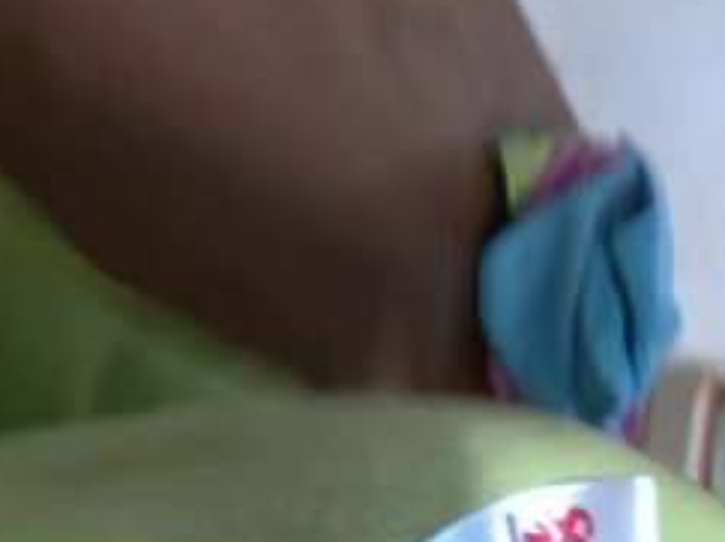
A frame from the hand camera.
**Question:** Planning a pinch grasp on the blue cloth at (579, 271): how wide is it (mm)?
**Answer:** 118 mm.

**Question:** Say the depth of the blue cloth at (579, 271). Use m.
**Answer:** 0.551 m.

